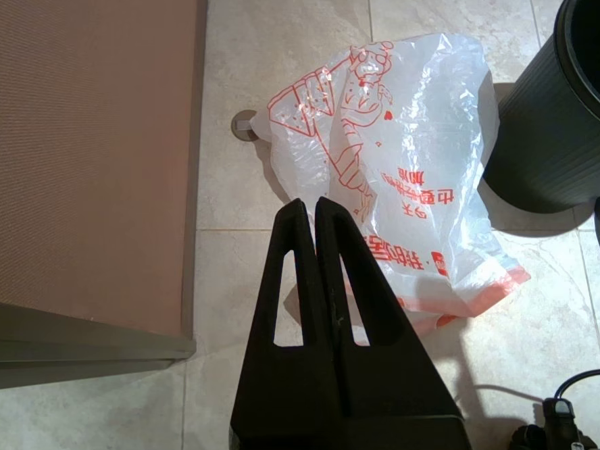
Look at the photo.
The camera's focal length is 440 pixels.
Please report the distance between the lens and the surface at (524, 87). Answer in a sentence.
The depth is 60.6 cm.
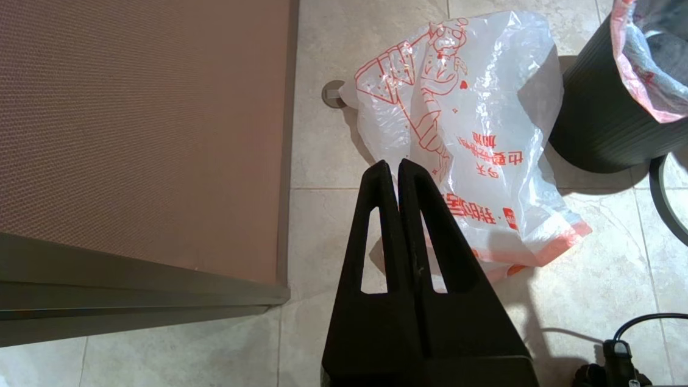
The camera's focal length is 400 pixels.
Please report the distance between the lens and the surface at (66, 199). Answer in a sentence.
The depth is 19.9 cm.
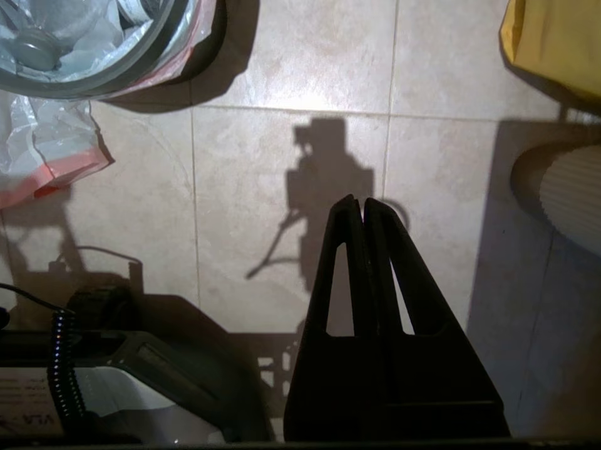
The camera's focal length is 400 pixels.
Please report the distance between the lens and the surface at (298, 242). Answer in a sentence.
The depth is 68.8 cm.
